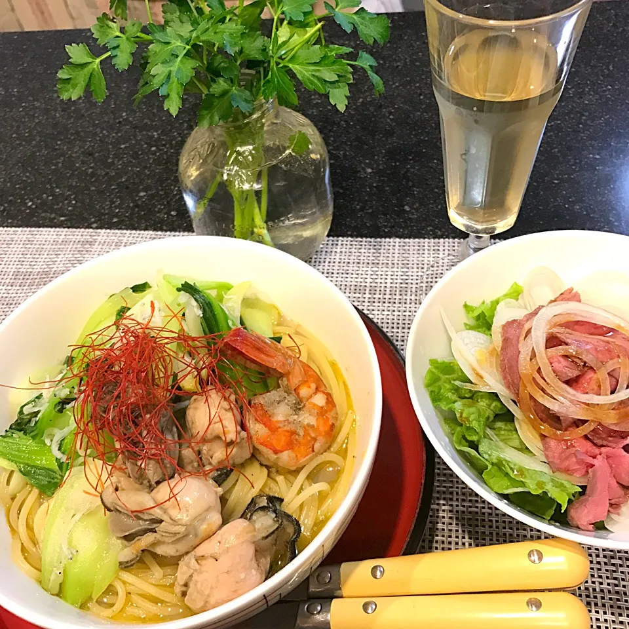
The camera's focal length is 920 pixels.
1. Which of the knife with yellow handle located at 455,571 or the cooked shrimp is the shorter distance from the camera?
knife with yellow handle
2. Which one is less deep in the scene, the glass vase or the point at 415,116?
glass vase
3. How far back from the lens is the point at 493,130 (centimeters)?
50
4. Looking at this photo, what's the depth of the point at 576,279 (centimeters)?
50
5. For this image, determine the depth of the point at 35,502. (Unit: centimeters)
46
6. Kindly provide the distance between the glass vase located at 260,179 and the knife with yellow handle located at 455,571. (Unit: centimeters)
26
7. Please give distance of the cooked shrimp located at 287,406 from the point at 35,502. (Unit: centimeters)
13
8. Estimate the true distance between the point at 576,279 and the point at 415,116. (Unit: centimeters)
24
